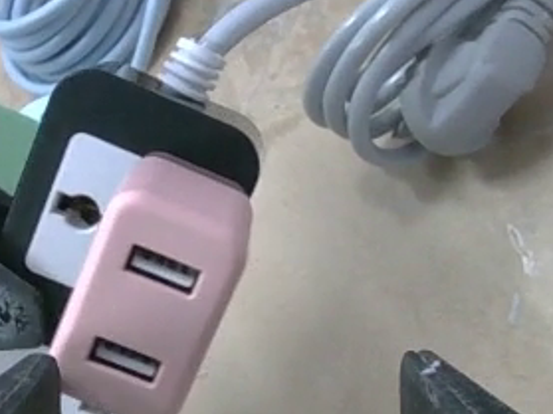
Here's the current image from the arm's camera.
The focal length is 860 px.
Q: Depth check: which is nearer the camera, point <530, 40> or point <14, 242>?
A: Point <14, 242> sits closer.
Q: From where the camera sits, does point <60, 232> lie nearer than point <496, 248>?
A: Yes.
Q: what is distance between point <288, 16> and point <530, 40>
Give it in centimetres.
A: Roughly 12.7 centimeters.
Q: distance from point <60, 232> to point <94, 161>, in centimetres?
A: About 1.8 centimeters.
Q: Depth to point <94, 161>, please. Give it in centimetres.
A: Estimated at 18.9 centimeters.
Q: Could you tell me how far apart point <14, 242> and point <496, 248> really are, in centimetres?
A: Close to 14.4 centimeters.
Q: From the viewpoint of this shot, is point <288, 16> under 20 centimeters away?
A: No.
